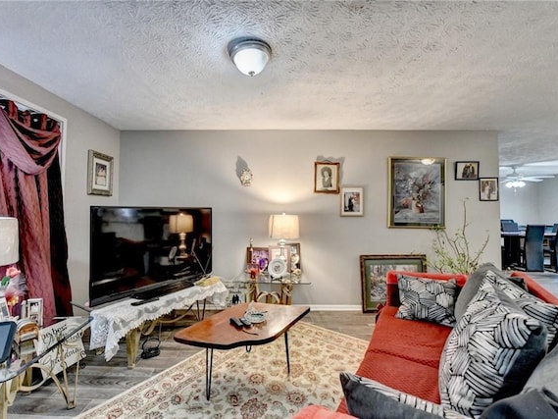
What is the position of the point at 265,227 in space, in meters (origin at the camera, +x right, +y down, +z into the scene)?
(-0.19, 0.24, 3.95)

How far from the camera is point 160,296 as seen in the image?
279 centimetres

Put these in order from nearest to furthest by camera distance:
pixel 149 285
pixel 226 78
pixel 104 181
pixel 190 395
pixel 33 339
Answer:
pixel 33 339 < pixel 190 395 < pixel 226 78 < pixel 149 285 < pixel 104 181

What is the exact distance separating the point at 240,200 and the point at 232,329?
2091mm

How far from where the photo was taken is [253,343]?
1.90 m

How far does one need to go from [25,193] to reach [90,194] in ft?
3.15

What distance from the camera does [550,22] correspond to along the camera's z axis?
177 centimetres

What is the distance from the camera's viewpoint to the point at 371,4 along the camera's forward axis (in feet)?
5.22

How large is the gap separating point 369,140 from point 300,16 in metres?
2.56

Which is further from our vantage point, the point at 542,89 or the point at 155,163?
the point at 155,163

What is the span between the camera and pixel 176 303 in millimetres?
2838

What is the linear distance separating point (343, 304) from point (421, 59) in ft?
9.73

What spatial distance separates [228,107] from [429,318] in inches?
105

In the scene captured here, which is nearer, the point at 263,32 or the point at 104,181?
the point at 263,32

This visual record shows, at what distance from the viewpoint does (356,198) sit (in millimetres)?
3971

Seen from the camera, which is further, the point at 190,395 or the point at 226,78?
the point at 226,78

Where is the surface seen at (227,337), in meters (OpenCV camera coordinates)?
(-0.36, 0.87, 1.97)

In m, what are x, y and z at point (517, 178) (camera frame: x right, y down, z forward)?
(6.37, -0.84, 8.04)

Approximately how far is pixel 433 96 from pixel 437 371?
2.40 m

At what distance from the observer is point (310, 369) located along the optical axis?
94.3 inches

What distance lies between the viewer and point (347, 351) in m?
2.73

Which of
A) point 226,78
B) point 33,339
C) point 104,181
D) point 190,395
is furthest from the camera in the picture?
point 104,181

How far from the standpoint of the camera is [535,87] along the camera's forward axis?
8.82ft
